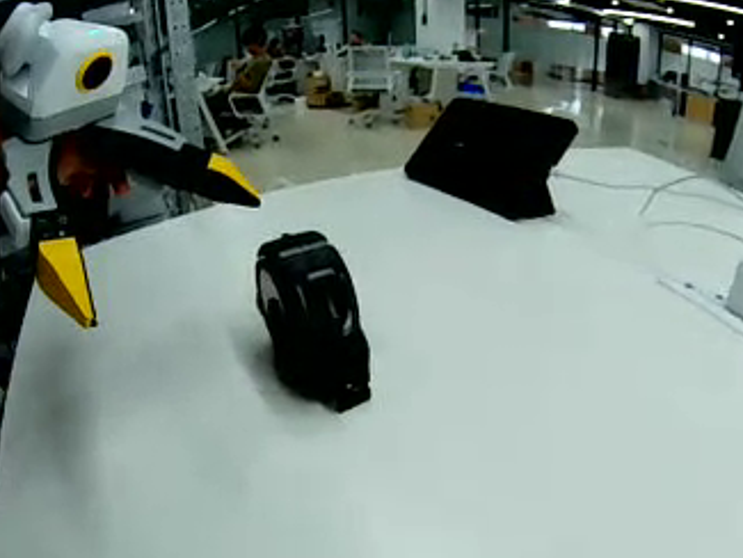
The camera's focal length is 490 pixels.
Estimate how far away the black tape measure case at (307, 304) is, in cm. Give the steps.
Physical span ≈ 10.8 cm
Edge pixels: (288, 237), (337, 408)
Span in pixels = √((337 − 288)² + (408 − 237)²) = 178 px
Distance from the camera = focal length × physical span / span in pixels = 490 × 10.8 / 178 = 29.7 cm
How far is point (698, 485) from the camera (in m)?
0.223
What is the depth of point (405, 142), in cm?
355.2
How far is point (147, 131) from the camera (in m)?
0.268
